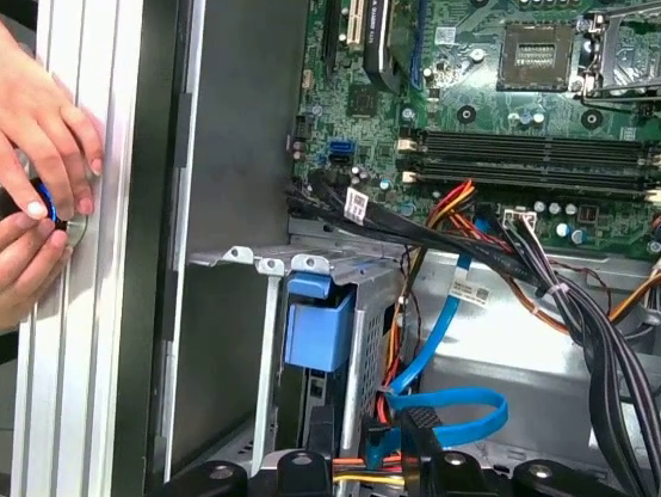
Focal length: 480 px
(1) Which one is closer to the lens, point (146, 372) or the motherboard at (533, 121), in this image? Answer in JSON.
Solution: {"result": "point (146, 372)"}
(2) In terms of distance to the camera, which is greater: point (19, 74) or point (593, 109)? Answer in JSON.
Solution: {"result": "point (19, 74)"}
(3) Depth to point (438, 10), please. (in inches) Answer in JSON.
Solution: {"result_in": 12.3}
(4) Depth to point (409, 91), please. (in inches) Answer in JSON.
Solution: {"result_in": 12.6}
